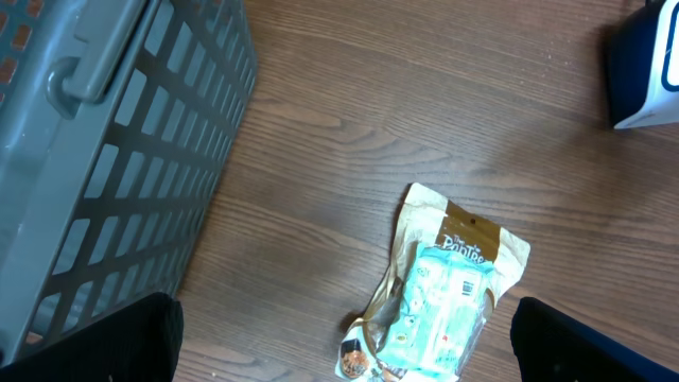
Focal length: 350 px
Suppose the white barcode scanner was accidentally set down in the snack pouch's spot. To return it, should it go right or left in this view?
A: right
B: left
A: right
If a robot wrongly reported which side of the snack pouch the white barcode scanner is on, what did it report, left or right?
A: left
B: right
A: left
